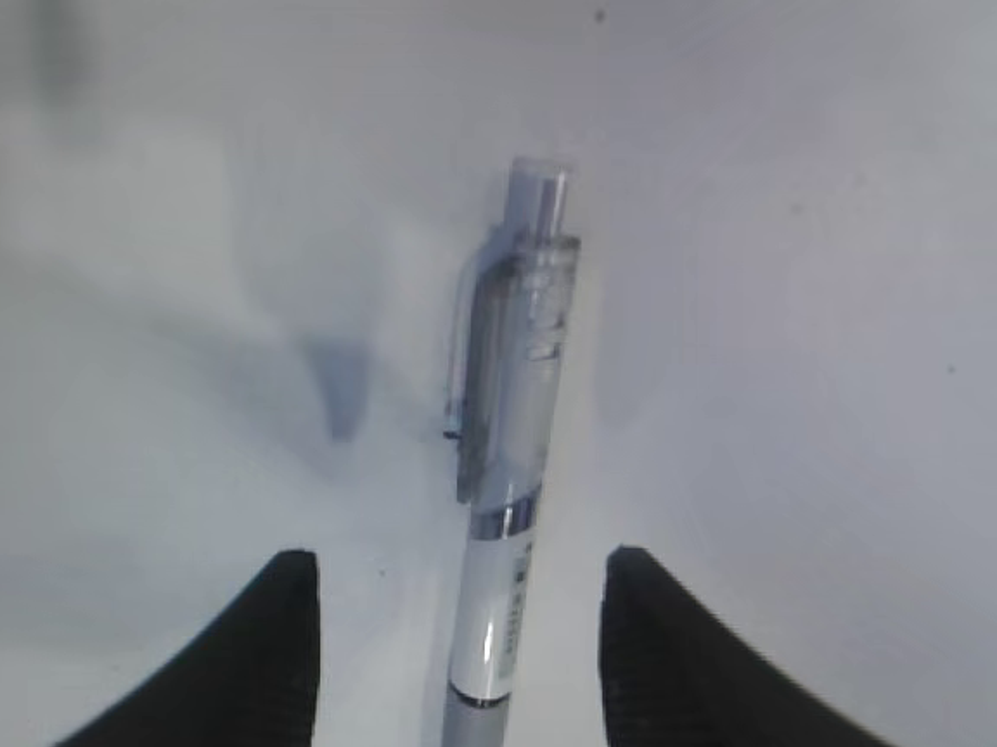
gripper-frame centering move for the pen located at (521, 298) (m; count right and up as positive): (0.010, 0.038)
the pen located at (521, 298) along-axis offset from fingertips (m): 0.027
